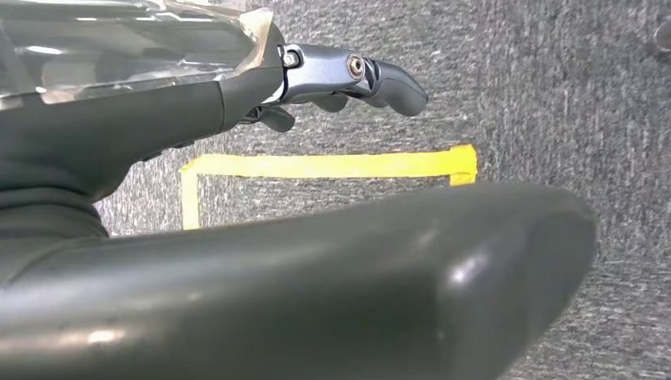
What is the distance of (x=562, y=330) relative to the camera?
22.04 inches

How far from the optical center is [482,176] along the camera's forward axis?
58.8 centimetres

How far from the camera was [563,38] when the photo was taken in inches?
22.20

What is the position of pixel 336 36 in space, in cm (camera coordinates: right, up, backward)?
(0.2, 28.5, -64.4)

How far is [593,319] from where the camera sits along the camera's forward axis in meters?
0.55

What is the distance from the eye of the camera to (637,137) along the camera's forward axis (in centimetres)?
54.0

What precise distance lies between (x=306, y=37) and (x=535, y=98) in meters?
0.42

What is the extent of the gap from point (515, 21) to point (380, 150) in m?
0.31

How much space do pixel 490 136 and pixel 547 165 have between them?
10.2cm

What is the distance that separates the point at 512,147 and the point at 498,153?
0.077 ft

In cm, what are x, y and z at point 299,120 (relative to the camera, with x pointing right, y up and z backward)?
(-6.8, 13.2, -65.6)

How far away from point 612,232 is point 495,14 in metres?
0.41

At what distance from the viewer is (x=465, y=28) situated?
0.60 meters

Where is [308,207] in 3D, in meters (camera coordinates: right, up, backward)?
(-0.051, -0.033, -0.651)

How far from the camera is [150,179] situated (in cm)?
72.3

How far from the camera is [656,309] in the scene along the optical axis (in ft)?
1.75

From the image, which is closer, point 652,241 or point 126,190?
point 652,241

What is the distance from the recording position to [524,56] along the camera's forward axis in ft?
1.89

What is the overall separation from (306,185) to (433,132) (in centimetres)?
24.9
